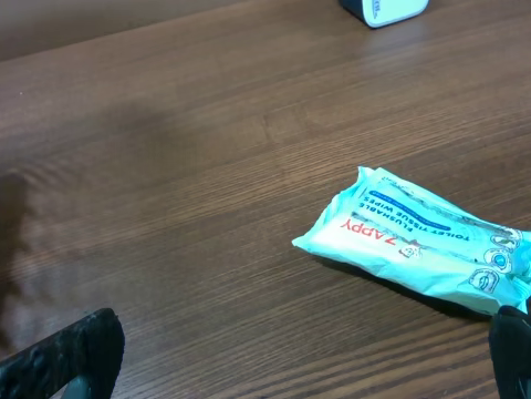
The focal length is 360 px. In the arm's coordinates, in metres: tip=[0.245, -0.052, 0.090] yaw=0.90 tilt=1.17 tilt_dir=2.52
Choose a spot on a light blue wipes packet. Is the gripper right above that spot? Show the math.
Light blue wipes packet: at (429, 241)
Where the gripper would land: below the image
Offset right in the image ≈ 0.056 m
Offset up in the image ≈ 0.069 m
Image right, in the arm's axes = (cos(yaw), sin(yaw)) = (cos(0.90), sin(0.90)) = (0.622, 0.783)
Image up, in the arm's axes = (-sin(yaw), cos(yaw)) = (-0.783, 0.622)
Move = offset right * image right + offset up * image up = 0.056 * (0.622, 0.783) + 0.069 * (-0.783, 0.622) = (-0.019, 0.087) m
Target = tip + move = (0.245, -0.052) + (-0.019, 0.087) = (0.226, 0.035) m
Length of the move = sqrt((-0.019)^2 + 0.087^2) = 0.089 m
Lined up (within 0.02 m)? 0.089 >= 0.02, so no
